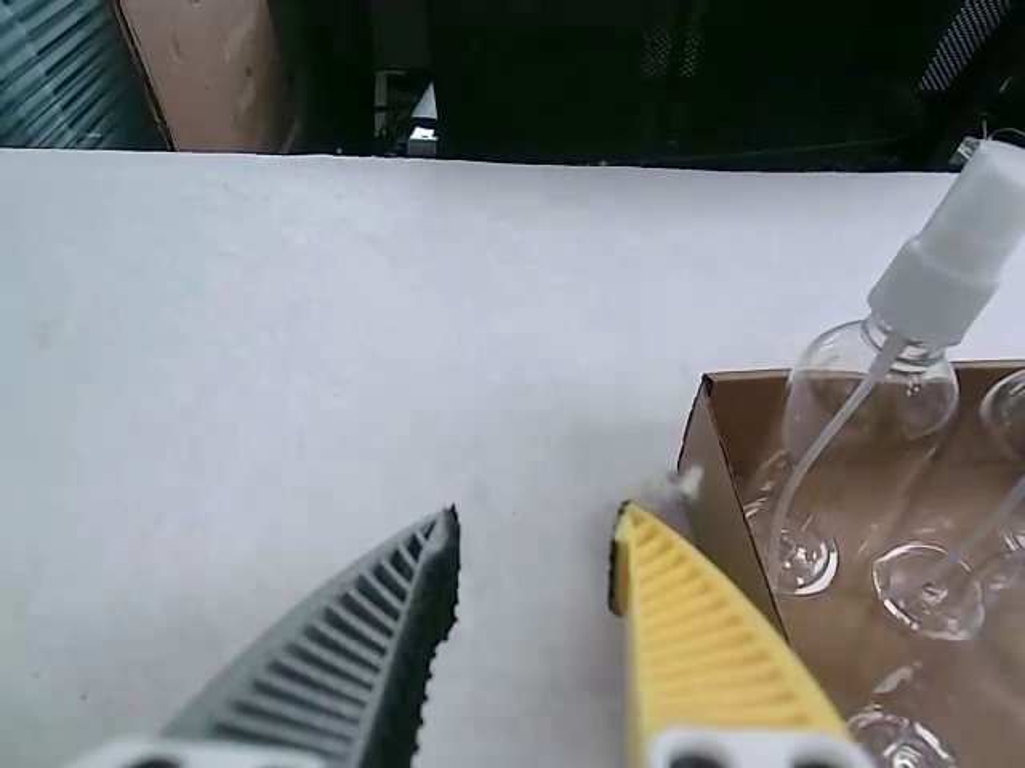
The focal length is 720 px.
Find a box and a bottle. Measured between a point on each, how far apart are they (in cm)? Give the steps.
Box: pixel (841, 631), depth ≈ 23.5 cm
Bottle: pixel (870, 400), depth ≈ 19.1 cm
Difference across the image ≈ 7.7 cm
Depth difference = 23.5 − 19.1 = 4.4 cm
Distance = √(difference across the image² + depth difference²) = √(7.7² + 4.4²) = 8.9 cm
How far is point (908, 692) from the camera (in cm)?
22.2
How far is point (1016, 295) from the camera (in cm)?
34.4
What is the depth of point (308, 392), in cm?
30.6
